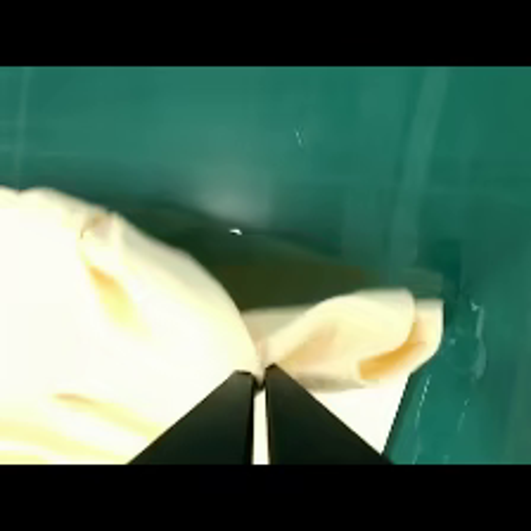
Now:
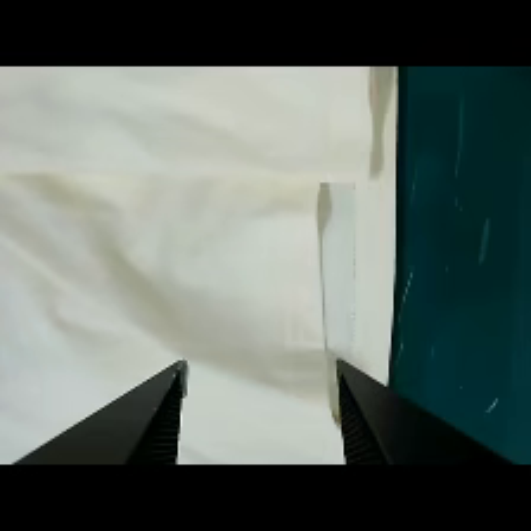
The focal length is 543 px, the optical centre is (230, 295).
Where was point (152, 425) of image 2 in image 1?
on the gripper
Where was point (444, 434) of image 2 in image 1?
on the gripper
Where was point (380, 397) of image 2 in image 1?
on the gripper
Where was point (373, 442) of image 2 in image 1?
on the gripper
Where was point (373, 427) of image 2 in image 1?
on the gripper
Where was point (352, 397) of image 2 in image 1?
on the gripper
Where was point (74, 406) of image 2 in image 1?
out of view
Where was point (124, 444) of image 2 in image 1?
on the gripper
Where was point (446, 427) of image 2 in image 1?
on the gripper
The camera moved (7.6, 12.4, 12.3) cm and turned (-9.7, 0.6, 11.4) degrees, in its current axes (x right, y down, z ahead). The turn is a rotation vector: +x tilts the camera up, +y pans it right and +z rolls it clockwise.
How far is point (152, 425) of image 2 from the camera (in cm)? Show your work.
Match in image 1: it moves with the camera, so can't triangulate
Depth by eye ≈ 13.2 cm
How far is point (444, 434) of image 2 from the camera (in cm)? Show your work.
Match in image 1: it moves with the camera, so can't triangulate
Depth by eye ≈ 11.3 cm
